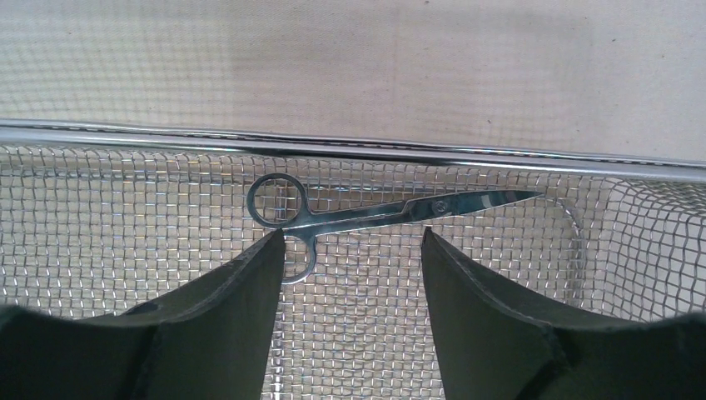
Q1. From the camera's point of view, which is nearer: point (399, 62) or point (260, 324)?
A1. The closer one is point (260, 324).

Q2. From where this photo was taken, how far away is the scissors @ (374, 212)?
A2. Maybe 171 millimetres.

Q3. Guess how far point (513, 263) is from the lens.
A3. I'd say 181 millimetres.

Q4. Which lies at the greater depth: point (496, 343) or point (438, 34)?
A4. It's point (438, 34).

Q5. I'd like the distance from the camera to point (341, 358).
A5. Roughly 182 millimetres.

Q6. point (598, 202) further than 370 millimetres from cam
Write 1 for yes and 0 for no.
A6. 0

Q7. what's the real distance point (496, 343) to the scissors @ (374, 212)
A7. Just about 102 millimetres.

